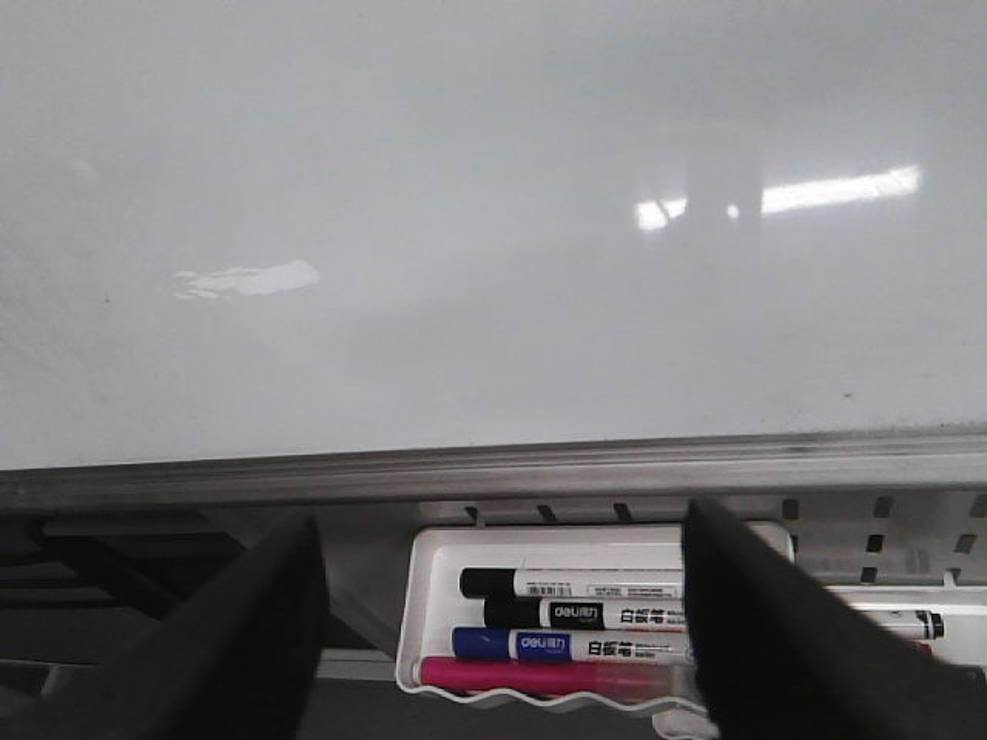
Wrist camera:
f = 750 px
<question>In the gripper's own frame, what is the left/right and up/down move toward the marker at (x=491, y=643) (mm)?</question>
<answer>2 mm to the left and 211 mm down</answer>
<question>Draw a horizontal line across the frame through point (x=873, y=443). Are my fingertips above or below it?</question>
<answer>below</answer>
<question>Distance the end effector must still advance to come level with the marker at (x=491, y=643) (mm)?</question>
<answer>220 mm</answer>
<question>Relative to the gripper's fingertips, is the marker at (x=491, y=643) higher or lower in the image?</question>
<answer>lower</answer>
